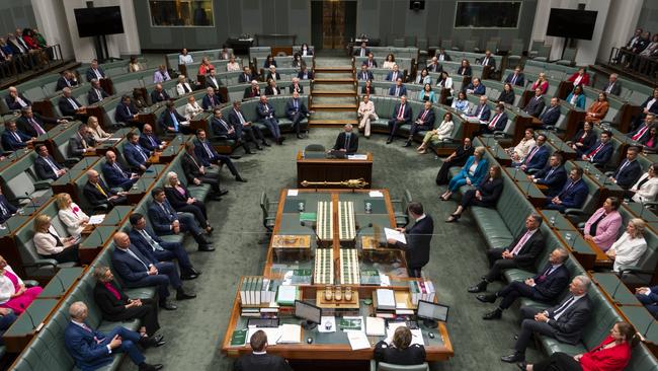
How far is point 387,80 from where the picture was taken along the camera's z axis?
14008 millimetres

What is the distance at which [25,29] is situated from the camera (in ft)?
48.0

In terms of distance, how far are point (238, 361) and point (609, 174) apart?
729 centimetres

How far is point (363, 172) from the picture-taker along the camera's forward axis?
868 cm

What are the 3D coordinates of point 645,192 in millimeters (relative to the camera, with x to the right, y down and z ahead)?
(4860, 101, 6965)

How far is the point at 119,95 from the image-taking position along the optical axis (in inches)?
442

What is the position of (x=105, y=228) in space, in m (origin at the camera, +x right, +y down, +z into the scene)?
(-2.80, 0.54, 5.70)

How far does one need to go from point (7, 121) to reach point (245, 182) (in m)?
4.69

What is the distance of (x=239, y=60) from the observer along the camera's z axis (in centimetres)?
1555

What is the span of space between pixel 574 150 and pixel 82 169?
335 inches

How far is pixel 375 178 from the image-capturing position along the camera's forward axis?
943cm

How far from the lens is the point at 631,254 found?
5488 millimetres

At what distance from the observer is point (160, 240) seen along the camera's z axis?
20.6 feet

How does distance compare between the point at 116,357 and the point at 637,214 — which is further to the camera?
the point at 637,214

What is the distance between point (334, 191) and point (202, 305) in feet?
9.32

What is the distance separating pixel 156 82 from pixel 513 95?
390 inches

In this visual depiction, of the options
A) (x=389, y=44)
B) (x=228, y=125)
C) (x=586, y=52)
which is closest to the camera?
(x=228, y=125)

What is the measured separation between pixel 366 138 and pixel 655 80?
28.7 ft

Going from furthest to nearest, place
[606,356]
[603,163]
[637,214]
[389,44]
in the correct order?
[389,44]
[603,163]
[637,214]
[606,356]

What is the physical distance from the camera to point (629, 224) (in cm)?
557

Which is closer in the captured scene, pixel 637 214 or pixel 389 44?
pixel 637 214

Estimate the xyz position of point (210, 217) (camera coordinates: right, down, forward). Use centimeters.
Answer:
(-209, 56, 797)

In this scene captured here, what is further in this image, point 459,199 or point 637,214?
point 459,199
